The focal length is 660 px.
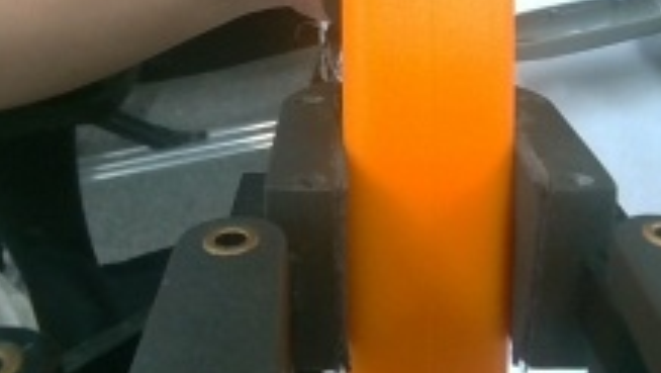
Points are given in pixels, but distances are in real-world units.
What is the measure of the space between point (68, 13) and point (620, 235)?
30.2cm

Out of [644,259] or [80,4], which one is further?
[80,4]

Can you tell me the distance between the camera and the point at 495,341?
0.088 metres

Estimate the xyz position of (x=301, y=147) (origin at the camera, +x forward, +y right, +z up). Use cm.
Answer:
(9.0, -0.4, 0.5)

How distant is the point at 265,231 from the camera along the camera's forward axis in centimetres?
7.6

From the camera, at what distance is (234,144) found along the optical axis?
4.739 feet

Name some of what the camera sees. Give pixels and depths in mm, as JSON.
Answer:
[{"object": "orange handle", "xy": [426, 10], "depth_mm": 82}]

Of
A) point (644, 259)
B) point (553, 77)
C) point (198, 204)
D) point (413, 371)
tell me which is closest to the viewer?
point (644, 259)

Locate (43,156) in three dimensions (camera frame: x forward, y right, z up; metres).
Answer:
(0.424, -0.180, 0.020)

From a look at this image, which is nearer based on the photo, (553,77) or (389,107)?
(389,107)

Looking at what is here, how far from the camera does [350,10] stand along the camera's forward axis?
3.34 inches

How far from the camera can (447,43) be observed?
0.271 ft

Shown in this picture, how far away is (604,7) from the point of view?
12.50 inches

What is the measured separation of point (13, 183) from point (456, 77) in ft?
1.325

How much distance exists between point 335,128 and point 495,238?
0.088ft

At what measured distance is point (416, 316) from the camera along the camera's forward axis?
0.288ft

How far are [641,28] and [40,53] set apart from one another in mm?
297

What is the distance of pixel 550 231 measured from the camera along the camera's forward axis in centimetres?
7.7
